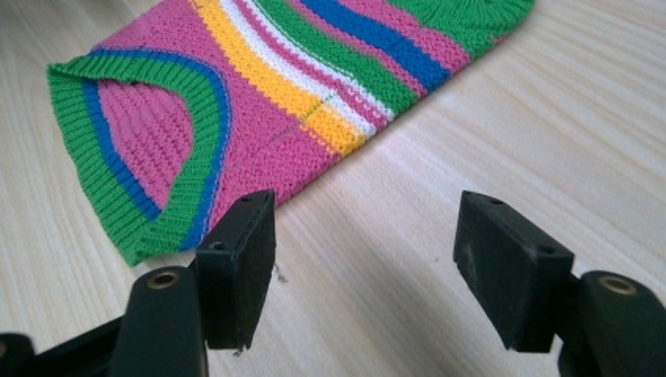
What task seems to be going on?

Possibly picking up or folding a knit garment

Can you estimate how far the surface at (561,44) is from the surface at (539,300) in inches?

It comes to 5.6 inches.

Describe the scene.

A colorful striped knit garment lies on a light wood-grain surface. It is mostly pink, with green ribbed edges and yellow, white, green and blue stripes. Two black gripper fingers reach in from the bottom of the view.

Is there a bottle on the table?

No, there is no bottle in view.

